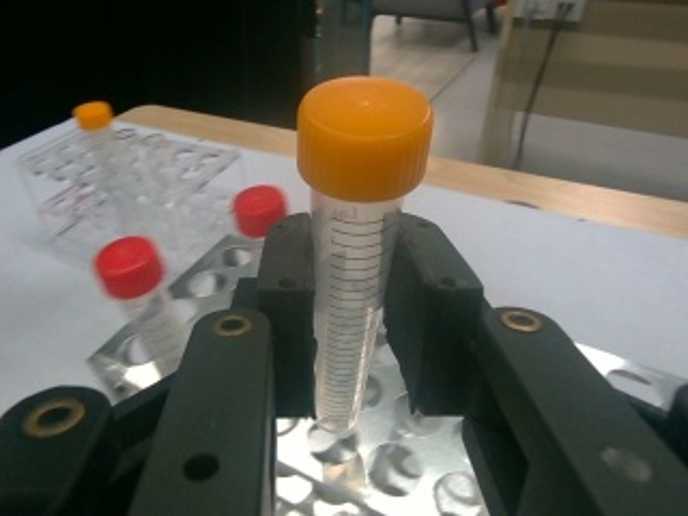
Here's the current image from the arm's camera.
> How far is the orange-capped tube @ [364, 115] from the red screw cap @ [127, 261] (centimeters)?
Around 10.9 centimetres, point to point.
> How wide is the red screw cap @ [127, 261] from the gripper's point of view (centimeters)?
Somewhere near 1.9 centimetres.
> How far back from the lens is the orange-capped tube @ [364, 115] (centimeters)?
6.8 centimetres, roughly.
> Tell me the distance from the viewpoint to the red screw cap @ [127, 261]. In centimeters, please.
15.0 centimetres, roughly.
